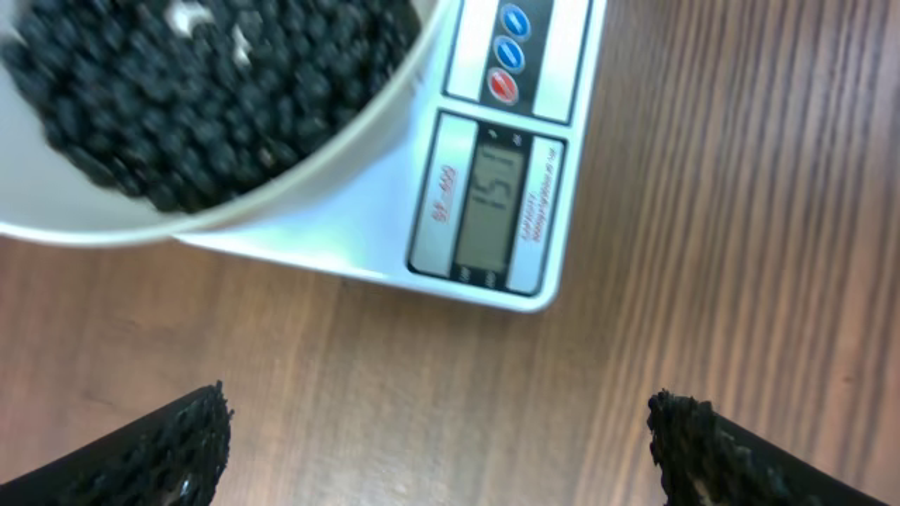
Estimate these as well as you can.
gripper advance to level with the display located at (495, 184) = 0.109 metres.
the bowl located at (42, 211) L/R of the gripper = Left.
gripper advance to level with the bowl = 0.039 metres.
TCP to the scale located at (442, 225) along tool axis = 0.098 metres.
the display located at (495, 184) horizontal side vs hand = Right.
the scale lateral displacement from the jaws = Left 0.003 metres.
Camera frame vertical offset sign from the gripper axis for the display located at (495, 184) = Up.
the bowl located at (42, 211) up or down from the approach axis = Up.
